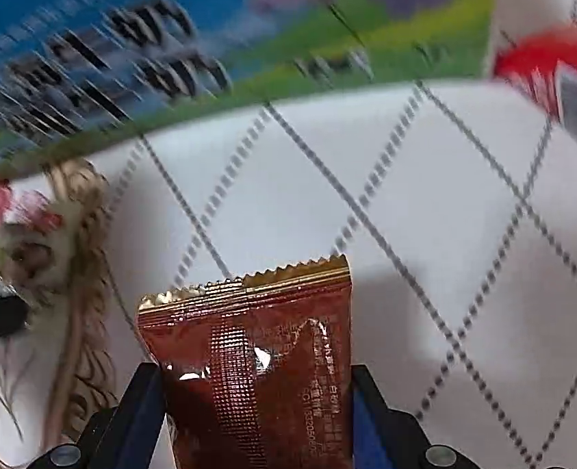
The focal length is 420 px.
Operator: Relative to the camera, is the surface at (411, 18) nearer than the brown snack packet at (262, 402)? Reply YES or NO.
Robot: NO
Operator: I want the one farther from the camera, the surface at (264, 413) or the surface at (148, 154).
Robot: the surface at (148, 154)
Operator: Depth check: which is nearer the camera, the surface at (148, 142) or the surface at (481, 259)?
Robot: the surface at (481, 259)
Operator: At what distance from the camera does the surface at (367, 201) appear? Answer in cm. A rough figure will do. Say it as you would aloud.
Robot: sixteen centimetres
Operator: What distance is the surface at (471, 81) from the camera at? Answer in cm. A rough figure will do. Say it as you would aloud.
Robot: sixteen centimetres
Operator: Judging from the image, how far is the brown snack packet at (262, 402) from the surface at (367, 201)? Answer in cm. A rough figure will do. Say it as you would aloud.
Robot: nine centimetres
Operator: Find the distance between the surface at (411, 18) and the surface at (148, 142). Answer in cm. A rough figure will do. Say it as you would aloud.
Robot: thirteen centimetres
